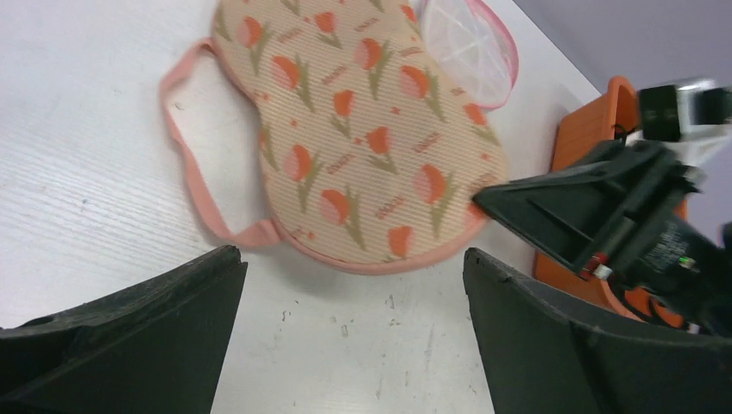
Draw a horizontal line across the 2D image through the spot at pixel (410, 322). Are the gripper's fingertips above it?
yes
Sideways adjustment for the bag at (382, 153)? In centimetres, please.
1.7 right
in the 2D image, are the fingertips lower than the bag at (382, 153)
yes
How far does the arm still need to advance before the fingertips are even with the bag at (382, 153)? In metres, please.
0.119
